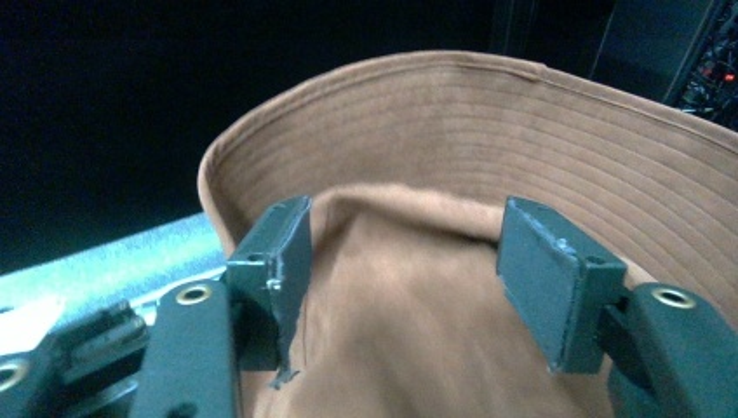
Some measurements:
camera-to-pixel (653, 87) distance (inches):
45.8
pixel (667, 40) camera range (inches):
42.3
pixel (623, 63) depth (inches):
45.8
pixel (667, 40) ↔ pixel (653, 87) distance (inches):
5.5
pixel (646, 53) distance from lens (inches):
44.0
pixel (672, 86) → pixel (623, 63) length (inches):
6.0
